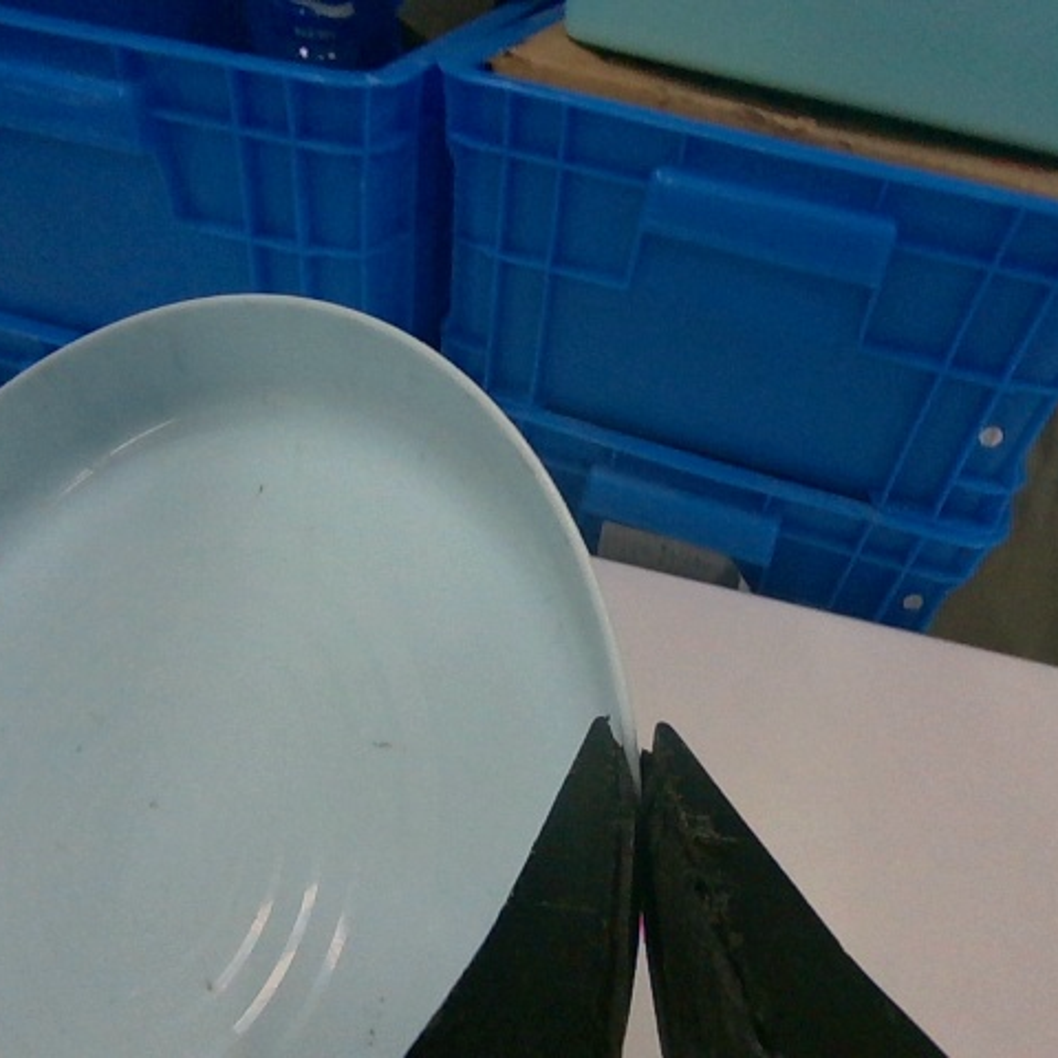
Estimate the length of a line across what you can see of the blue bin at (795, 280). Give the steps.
Physical span ≈ 15.8 cm
Endpoints: (764, 472), (818, 148)
Apparent span = sqrt((818 - 764)^2 + (472 - 148)^2) = 328 px
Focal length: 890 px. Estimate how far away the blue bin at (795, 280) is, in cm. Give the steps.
Depth = focal length * physical span / apparent span = 890 * 15.8 / 328 = 42.9 cm
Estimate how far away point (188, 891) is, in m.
0.13
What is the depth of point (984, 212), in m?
0.35
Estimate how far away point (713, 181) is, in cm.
36.8
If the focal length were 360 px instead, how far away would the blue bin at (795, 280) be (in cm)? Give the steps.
Depth = focal length * physical span / apparent span = 360 * 15.8 / 328 = 17.3 cm
